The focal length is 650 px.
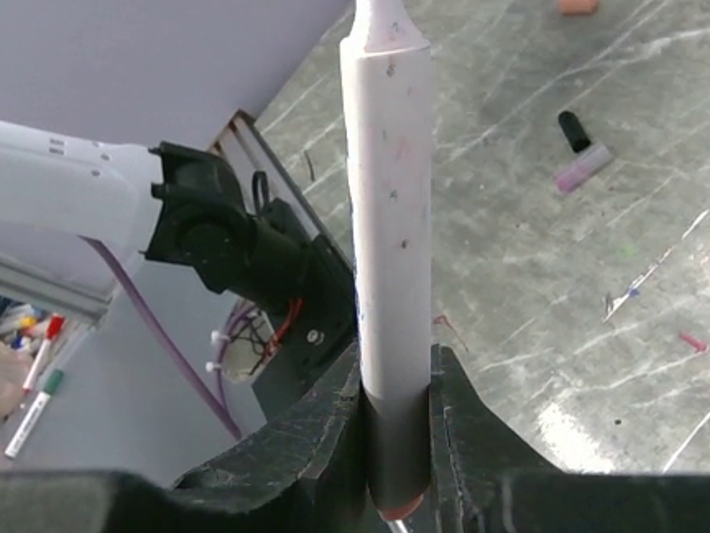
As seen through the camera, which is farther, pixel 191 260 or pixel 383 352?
pixel 191 260

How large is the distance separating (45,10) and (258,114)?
0.238m

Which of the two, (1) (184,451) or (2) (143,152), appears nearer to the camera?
(2) (143,152)

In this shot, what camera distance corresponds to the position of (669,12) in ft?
1.348

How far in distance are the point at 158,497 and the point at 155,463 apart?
2.035 ft

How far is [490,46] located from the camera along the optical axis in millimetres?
523

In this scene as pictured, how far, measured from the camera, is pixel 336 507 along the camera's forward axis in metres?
0.083

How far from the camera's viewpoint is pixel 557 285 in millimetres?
388

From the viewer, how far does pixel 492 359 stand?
0.400 meters

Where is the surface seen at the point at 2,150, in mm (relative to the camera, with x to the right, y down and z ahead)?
(-211, -69, 411)

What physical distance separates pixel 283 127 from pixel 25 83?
0.257 m

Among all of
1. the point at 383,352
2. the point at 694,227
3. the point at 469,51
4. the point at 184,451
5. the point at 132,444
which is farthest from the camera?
the point at 132,444

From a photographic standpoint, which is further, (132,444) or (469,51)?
(132,444)

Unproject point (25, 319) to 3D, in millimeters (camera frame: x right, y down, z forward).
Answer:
(-467, 77, 967)

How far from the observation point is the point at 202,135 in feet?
2.574

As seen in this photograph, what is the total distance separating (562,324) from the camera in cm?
37.4

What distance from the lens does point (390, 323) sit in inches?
4.10

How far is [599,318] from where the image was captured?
360mm

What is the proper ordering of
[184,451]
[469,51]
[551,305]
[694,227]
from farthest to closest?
[184,451]
[469,51]
[551,305]
[694,227]

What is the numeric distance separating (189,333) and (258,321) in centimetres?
11.4

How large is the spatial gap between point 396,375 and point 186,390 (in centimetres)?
54.9

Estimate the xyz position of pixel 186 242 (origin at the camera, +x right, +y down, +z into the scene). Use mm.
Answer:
(-116, -16, 465)

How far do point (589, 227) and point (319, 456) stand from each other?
0.342m
